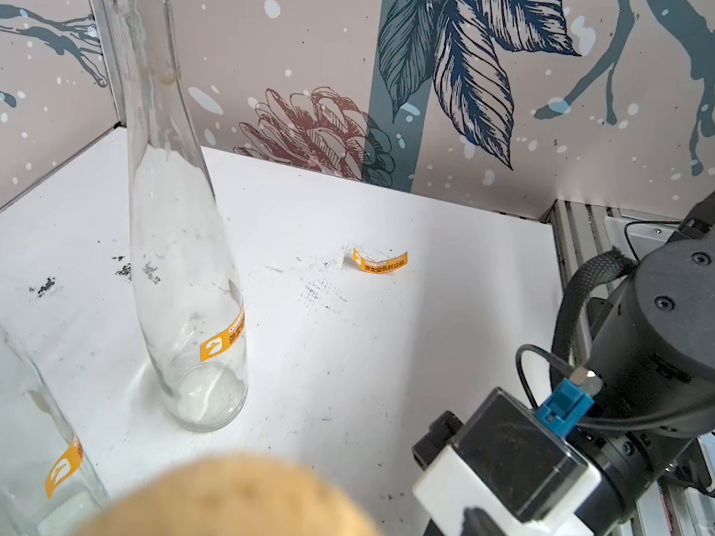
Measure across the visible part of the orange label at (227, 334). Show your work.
Real span ≈ 4.1 cm
Opposite edges: (200, 360), (244, 319)
Apparent span = √((244 - 200)² + (360 - 319)²) = 60 px
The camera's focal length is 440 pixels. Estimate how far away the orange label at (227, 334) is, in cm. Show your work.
Depth = focal length × real span / apparent span = 440 × 4.1 / 60 = 30.1 cm
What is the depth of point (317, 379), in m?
0.430
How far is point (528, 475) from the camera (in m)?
0.134
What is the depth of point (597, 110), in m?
0.584
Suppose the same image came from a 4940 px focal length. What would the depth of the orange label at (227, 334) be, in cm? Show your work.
Depth = focal length × real span / apparent span = 4940 × 4.1 / 60 = 337.6 cm
